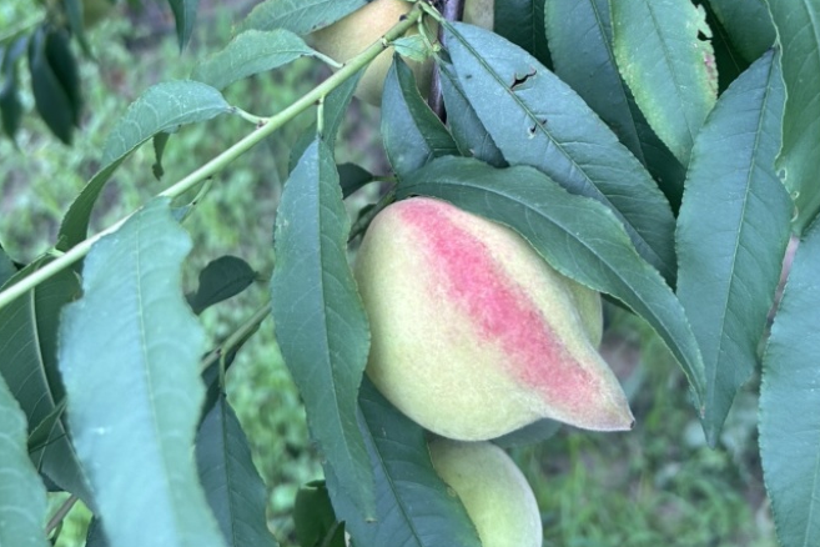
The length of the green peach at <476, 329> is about 0.086m.
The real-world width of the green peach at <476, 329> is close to 0.055m.
